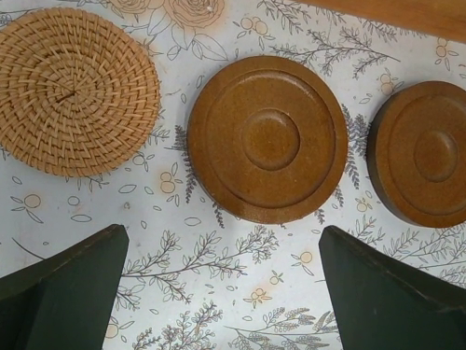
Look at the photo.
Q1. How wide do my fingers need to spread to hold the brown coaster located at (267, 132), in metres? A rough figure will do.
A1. Around 0.11 metres, I'd say.

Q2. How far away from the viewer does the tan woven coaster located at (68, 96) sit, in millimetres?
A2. It's 208 millimetres away.

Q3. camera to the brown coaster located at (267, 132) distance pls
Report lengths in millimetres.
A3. 239 millimetres.

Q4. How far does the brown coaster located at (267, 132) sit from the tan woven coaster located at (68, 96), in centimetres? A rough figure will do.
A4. roughly 12 centimetres

